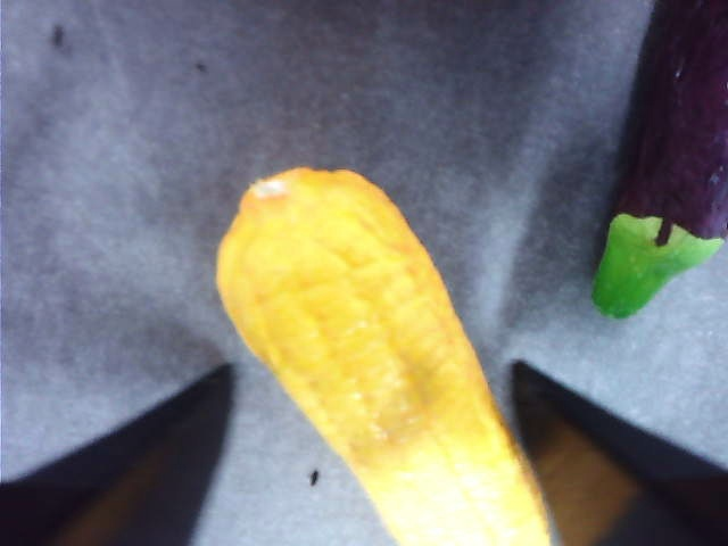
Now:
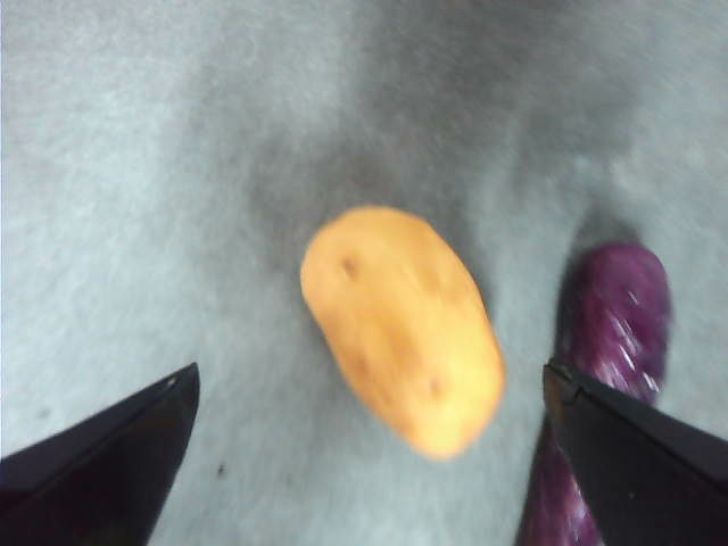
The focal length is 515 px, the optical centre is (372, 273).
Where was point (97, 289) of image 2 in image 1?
out of view
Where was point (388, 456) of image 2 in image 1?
[391, 49]
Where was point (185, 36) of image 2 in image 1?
out of view
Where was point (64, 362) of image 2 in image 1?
out of view
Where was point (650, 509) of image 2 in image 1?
on the gripper
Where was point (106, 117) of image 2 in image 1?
out of view
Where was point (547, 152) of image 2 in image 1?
out of view
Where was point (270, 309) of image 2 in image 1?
out of view
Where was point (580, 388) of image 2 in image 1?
on the gripper
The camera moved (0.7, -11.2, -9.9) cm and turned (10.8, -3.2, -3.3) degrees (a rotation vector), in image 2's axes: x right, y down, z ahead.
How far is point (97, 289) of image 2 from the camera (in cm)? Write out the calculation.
Same point in image 1: out of view, so can't triangulate
Depth ≈ 21.1 cm
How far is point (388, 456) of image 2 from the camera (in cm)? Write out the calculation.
Same point in image 1: (391, 49)
Lens distortion: small
Corrected for the turn = (391, 49) rotated by (-10.8, 3.2, 3.3) degrees = (427, 158)
Disparity in y = 158 − 456 = -298 px
Pixels from centre = 158 − 273 = -115 px
Depth = (focal length × move down − pixels from centre × move ahead) / disparity = (515 × (-11.2) − (-115) × (-9.9)) / (-298) = (-5768 − 1138.5) / (-298) = -6906.5 / (-298) = 23.2 cm
